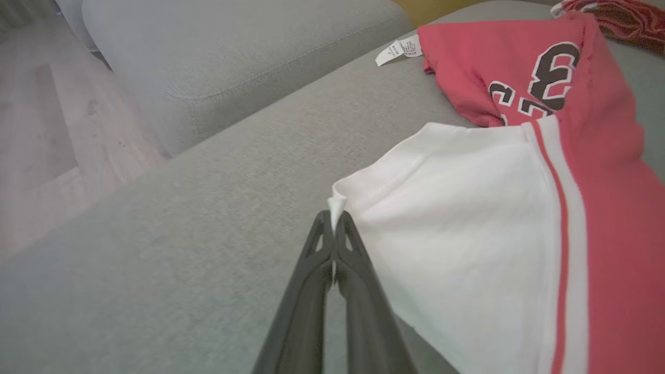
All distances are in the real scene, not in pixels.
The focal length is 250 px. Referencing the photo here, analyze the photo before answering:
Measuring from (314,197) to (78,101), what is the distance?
4.689 feet

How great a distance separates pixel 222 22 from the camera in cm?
44.9

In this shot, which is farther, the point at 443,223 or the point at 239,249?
the point at 239,249

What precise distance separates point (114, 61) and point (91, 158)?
40.2 cm

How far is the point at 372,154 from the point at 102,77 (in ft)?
5.115

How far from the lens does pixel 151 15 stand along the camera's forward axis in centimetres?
52.4

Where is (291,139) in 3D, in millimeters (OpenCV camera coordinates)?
(-36, -51, 220)

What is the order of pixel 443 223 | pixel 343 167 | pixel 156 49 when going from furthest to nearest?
pixel 156 49 → pixel 343 167 → pixel 443 223

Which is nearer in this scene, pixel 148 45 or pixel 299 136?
pixel 299 136

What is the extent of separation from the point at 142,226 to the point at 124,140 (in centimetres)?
90.7

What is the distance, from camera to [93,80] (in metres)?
1.131

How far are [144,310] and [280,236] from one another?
0.085 m

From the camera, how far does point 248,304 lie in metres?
0.135

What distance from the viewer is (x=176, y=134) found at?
39.4 cm

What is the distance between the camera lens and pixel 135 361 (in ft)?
0.402

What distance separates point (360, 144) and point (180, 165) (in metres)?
0.156

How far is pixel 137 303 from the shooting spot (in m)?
0.141

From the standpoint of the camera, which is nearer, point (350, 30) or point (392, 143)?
point (392, 143)

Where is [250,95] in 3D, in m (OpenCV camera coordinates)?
(-0.125, -0.156, 0.384)

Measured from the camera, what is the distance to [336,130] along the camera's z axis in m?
0.221

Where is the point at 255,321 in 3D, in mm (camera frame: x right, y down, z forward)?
(-40, 64, 130)

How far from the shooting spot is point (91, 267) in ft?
0.524

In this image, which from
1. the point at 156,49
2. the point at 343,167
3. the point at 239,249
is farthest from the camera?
the point at 156,49
